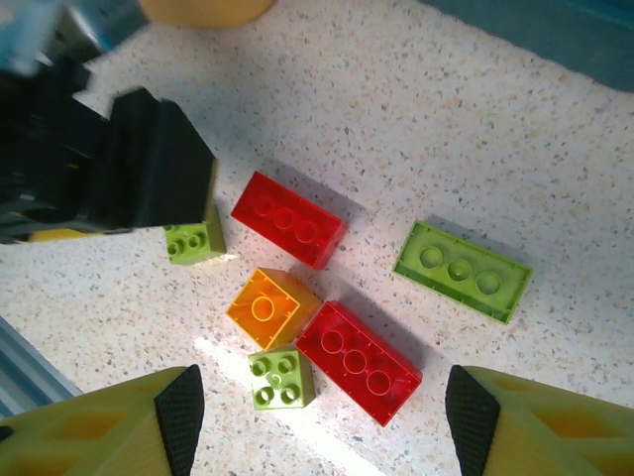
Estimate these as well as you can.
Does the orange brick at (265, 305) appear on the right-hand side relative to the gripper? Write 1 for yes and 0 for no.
0

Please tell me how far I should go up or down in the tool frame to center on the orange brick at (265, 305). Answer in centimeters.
down 5.0

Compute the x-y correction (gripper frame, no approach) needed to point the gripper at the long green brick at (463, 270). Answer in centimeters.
right 7.5, down 3.2

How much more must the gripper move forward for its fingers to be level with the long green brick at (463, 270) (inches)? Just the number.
4.3

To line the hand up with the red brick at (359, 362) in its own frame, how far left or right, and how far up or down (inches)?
right 0.8, down 3.0

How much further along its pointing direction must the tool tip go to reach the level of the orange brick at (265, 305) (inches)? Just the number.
4.0

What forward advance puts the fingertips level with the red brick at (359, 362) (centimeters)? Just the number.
8.8

